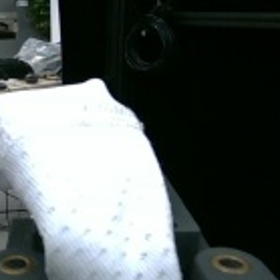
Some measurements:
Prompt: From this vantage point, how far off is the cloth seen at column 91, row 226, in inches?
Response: Approx. 2.8 in

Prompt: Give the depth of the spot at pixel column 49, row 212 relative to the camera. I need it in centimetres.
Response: Approx. 7.1 cm

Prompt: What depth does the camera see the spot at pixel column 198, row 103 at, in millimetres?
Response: Approx. 1396 mm

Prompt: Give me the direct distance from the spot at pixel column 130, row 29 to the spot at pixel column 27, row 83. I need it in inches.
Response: Approx. 24.9 in

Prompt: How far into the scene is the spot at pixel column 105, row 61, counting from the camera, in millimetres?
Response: Approx. 1499 mm

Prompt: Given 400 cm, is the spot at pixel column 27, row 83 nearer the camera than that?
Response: Yes

